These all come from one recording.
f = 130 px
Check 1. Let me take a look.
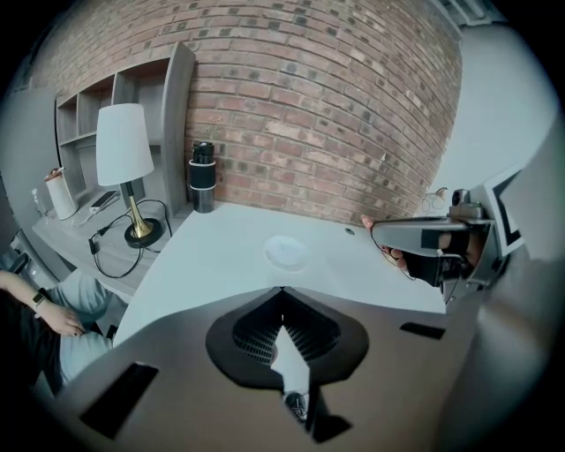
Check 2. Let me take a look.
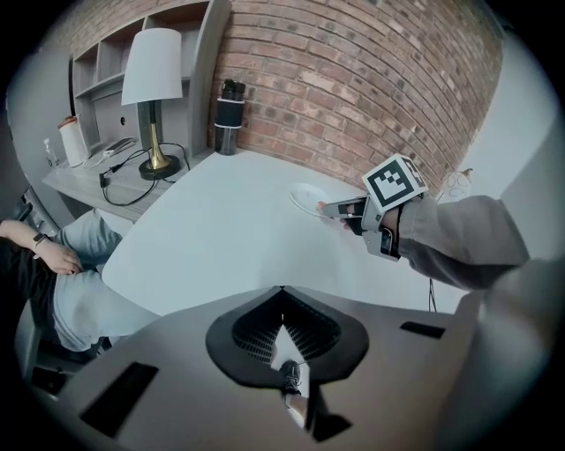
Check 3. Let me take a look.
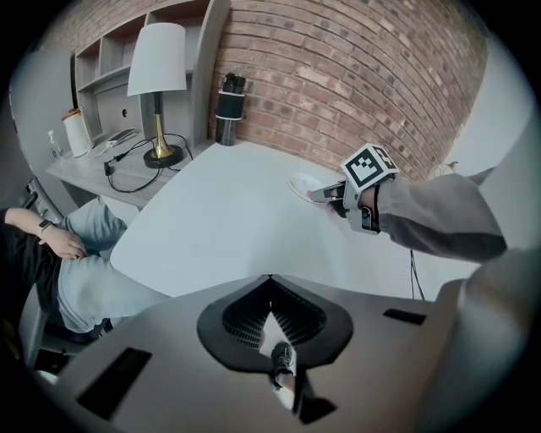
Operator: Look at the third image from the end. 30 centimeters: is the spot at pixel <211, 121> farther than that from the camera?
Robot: Yes
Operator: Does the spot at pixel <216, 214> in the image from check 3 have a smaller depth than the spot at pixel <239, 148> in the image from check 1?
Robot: Yes
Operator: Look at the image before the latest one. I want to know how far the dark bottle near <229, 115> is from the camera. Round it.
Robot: ~34 centimeters
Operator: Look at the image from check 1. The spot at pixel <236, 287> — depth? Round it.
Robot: ~29 centimeters
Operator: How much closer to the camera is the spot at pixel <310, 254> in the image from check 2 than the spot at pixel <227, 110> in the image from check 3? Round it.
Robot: 9 centimeters
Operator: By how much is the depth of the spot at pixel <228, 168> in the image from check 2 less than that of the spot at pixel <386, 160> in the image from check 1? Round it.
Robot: 12 centimeters
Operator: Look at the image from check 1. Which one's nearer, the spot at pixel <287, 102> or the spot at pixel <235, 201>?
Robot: The spot at pixel <287, 102>
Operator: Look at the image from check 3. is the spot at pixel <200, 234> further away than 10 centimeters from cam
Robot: Yes
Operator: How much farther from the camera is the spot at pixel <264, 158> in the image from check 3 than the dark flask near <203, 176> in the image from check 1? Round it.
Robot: 7 centimeters
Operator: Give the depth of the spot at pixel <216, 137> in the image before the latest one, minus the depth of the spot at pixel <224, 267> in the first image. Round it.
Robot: 7 centimeters
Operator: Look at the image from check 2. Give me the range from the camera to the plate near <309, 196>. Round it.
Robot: ~40 centimeters
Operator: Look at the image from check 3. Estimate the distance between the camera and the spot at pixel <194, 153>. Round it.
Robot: ~40 centimeters
